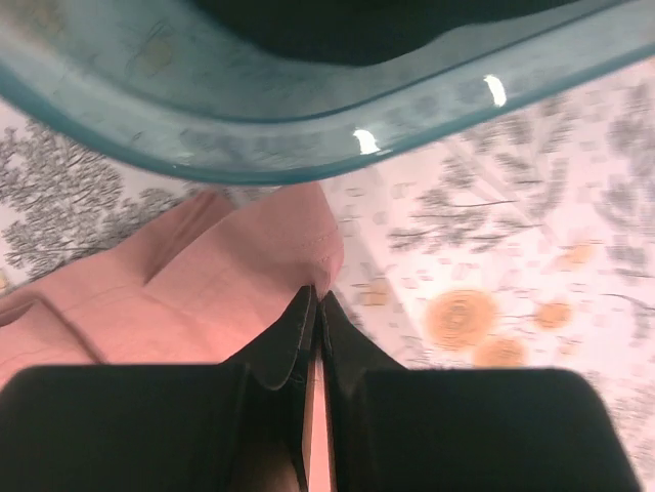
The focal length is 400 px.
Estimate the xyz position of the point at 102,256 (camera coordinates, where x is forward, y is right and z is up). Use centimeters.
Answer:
(18.3, -10.0, -0.3)

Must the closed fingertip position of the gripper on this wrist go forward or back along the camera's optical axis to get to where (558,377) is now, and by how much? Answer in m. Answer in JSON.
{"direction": "back", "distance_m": 0.116}

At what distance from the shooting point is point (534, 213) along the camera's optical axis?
0.647ft

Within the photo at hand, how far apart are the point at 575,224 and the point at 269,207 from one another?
154 mm

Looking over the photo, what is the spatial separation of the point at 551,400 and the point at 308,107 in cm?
15.4

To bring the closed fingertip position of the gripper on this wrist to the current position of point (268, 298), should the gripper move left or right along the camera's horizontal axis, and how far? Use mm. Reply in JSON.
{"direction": "left", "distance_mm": 23}

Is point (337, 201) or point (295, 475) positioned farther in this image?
point (337, 201)

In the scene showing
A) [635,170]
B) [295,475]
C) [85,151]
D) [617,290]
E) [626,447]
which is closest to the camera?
[295,475]

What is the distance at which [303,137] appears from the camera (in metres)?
0.17

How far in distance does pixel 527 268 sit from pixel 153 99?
0.20m

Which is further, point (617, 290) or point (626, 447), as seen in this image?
point (626, 447)

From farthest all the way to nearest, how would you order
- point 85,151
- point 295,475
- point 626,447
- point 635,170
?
1. point 626,447
2. point 635,170
3. point 85,151
4. point 295,475

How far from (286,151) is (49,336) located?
0.469ft

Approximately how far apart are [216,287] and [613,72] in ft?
0.66

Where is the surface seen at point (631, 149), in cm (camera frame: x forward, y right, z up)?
(18.8, 14.8, 4.8)

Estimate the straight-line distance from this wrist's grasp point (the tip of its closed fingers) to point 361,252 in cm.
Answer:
5.4

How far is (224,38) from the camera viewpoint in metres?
0.15

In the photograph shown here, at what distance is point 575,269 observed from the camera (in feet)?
0.70

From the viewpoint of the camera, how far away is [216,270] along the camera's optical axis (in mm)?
189

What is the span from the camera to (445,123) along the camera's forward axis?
0.572 feet

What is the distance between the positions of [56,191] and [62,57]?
54 mm

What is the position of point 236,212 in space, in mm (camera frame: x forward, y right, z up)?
(179, -37, 16)

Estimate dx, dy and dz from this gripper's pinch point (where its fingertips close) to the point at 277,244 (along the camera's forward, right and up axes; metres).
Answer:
(0.034, -0.018, 0.020)

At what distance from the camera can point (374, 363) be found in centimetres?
8.0

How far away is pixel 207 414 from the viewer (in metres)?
0.03

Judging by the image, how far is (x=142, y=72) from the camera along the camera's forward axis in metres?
0.15
